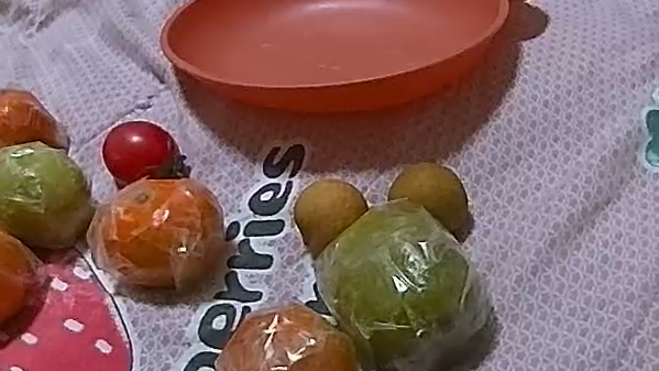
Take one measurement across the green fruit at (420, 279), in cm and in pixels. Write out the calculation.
Actual size ≈ 3.9 cm
Endpoints: (349, 334), (461, 249)
Apparent size = √((461 - 349)² + (334 - 249)²) = 141 px
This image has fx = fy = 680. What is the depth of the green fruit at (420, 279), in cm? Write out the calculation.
Distance = focal length · actual size / apparent size = 680 · 3.9 / 141 = 18.8 cm
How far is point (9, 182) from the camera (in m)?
0.236
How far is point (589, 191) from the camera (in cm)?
22.0
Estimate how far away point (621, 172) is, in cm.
22.2
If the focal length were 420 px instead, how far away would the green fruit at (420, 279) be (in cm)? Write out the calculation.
Distance = focal length · actual size / apparent size = 420 · 3.9 / 141 = 11.6 cm
